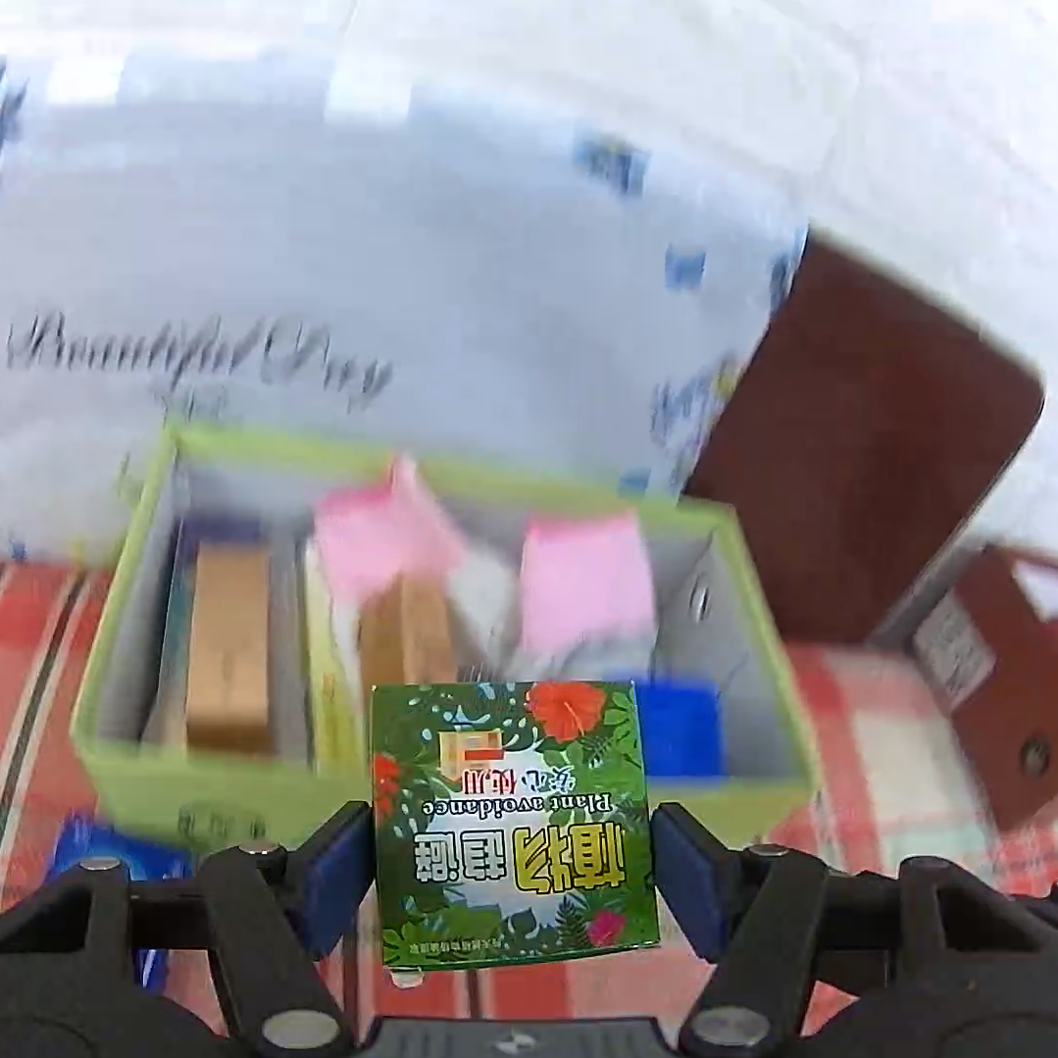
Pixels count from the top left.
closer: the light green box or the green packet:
green packet
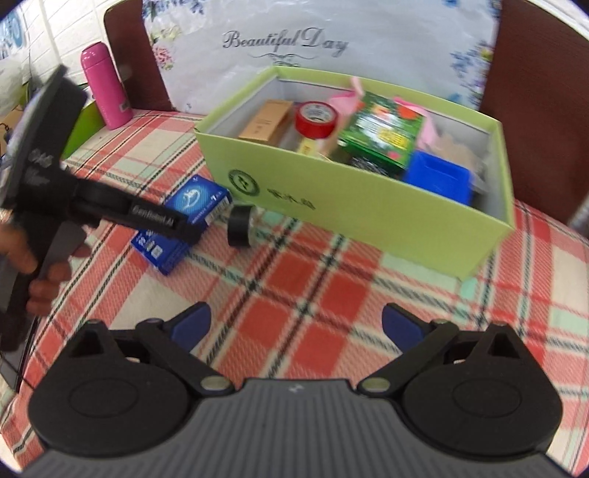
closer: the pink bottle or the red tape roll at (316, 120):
red tape roll
